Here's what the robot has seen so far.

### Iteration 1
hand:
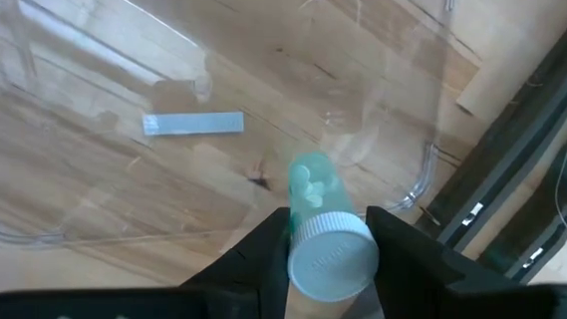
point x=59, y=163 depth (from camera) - 0.152 meters
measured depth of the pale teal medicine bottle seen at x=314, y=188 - 0.109 meters
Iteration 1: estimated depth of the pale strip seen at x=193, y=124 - 0.151 meters

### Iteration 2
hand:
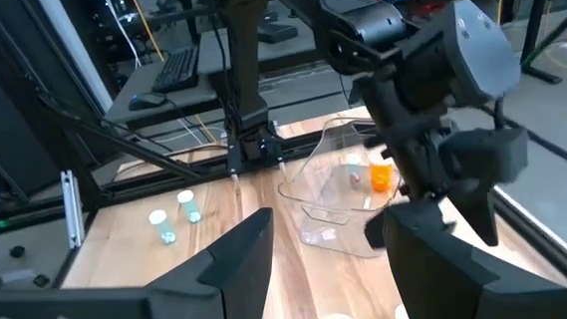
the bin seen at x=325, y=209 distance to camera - 0.575 meters
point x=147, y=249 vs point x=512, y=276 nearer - point x=512, y=276
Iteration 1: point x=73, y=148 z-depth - 0.150 meters
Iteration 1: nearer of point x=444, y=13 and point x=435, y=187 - point x=444, y=13

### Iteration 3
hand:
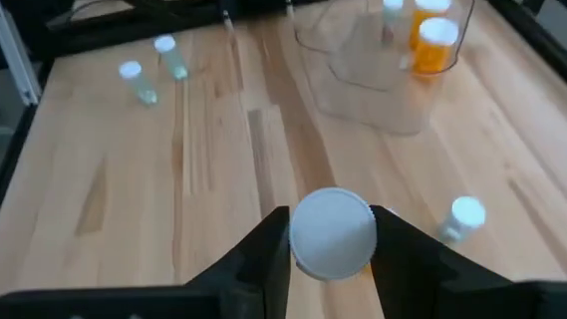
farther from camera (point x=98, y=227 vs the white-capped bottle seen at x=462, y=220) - point x=98, y=227
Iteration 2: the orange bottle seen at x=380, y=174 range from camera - 0.569 meters
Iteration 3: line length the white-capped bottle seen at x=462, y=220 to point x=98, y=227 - 0.376 meters

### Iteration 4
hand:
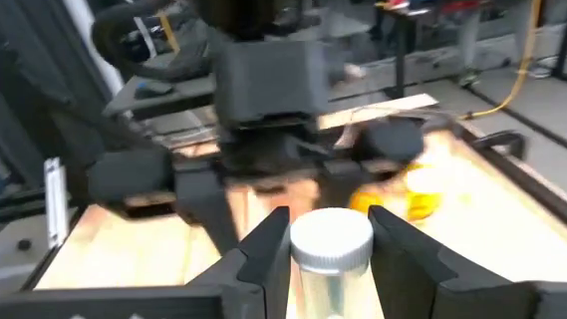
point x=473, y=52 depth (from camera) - 2.758 meters

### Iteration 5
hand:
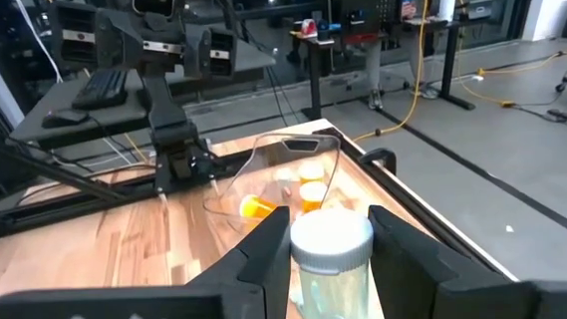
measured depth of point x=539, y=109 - 2.740 meters
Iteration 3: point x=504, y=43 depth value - 0.440 meters
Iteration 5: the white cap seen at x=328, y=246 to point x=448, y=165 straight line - 2.337 meters

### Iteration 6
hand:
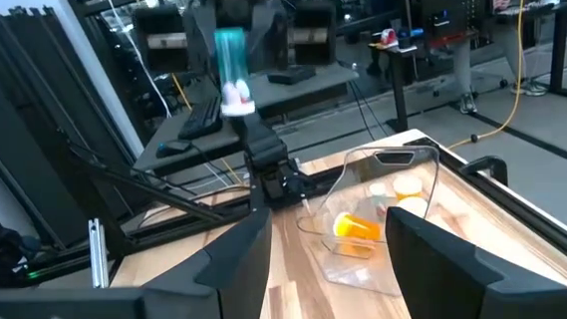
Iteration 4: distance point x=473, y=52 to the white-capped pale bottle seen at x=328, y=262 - 3.306 meters
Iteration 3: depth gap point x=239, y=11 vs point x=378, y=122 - 0.157 meters
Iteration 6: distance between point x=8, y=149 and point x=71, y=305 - 2.991 meters
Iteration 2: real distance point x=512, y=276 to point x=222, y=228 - 0.567 meters
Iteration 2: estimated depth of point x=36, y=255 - 1.851 meters
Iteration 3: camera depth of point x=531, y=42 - 0.429 meters
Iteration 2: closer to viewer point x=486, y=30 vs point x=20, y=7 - point x=486, y=30
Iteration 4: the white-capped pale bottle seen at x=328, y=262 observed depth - 0.087 meters
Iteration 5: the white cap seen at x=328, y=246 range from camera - 0.086 meters
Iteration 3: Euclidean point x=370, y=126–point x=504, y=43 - 0.248 meters
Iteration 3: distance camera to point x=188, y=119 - 0.447 meters
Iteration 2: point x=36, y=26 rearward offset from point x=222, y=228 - 2.035 meters
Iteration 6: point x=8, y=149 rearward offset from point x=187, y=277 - 2.286 meters
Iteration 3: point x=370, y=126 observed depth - 0.394 meters
